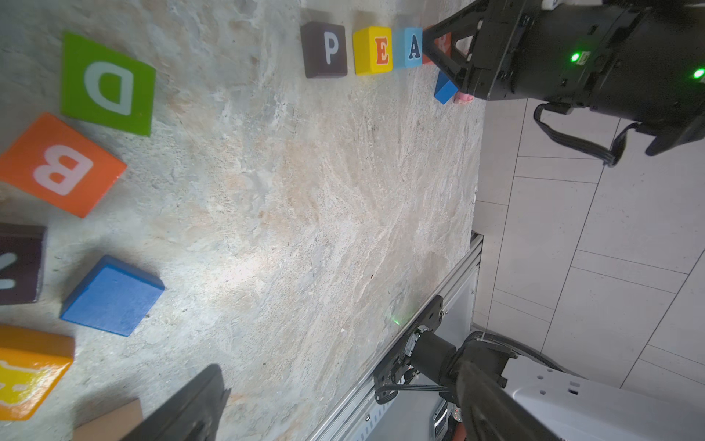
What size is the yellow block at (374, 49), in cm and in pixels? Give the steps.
Physical size ≈ 3.2 cm
Opposite edges: (353, 52), (392, 48)
Size in the image = √((392 − 353)² + (52 − 48)²) = 39 px
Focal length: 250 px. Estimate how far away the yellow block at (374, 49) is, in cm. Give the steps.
Depth = focal length × physical size / size in the image = 250 × 3.2 / 39 = 20.5 cm
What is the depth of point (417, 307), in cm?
43.5
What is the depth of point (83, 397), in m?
0.14
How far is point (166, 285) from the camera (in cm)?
15.1
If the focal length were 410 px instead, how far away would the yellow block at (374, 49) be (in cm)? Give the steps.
Depth = focal length × physical size / size in the image = 410 × 3.2 / 39 = 33.6 cm
